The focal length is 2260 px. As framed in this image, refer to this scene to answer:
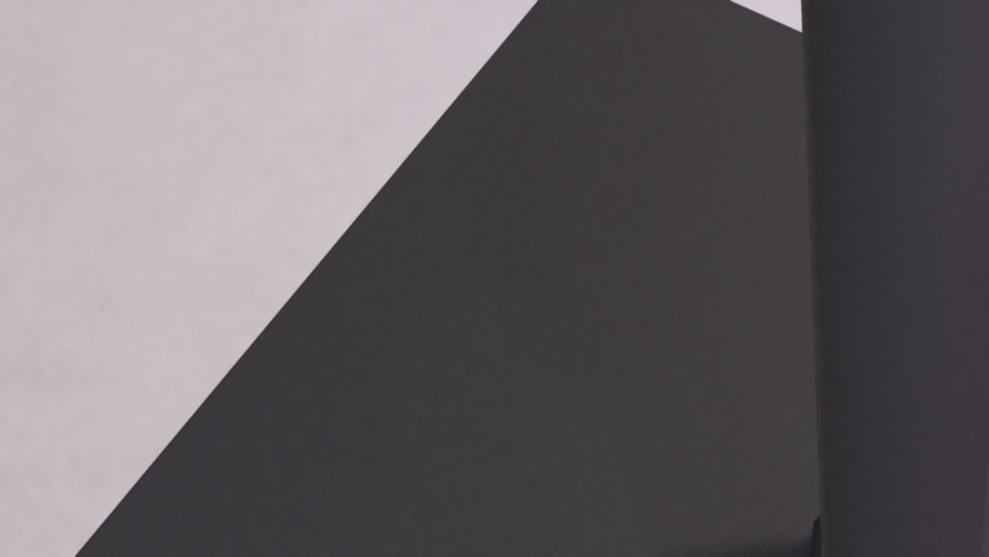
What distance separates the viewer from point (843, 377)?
55.8 cm

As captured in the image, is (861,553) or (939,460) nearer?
(939,460)

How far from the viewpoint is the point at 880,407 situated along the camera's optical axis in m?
0.56

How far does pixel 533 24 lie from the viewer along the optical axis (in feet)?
3.60

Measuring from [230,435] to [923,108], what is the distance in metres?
0.54

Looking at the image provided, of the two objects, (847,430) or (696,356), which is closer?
(847,430)

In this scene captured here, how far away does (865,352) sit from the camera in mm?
541

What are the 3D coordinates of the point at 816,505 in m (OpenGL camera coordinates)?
(0.134, -0.094, -0.940)

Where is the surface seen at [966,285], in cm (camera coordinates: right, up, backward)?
(10.7, -0.2, -51.2)

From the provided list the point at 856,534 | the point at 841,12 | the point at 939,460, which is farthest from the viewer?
the point at 856,534

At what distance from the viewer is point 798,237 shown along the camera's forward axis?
102.1 cm

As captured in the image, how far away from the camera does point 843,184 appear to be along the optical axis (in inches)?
19.57

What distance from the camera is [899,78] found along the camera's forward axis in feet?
1.50

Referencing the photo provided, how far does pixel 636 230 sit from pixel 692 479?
13.2cm

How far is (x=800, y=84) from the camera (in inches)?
42.31

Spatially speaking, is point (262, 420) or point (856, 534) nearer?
point (856, 534)

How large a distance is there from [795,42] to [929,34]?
0.65 metres

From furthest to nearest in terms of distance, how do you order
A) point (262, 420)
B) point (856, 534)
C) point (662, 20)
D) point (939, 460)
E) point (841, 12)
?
point (662, 20), point (262, 420), point (856, 534), point (939, 460), point (841, 12)

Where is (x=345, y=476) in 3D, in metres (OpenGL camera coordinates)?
(-0.062, -0.083, -0.948)

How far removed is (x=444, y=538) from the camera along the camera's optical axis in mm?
931

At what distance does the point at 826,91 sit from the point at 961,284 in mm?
63

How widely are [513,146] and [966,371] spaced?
53.0 centimetres

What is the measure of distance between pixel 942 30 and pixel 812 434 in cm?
53.0
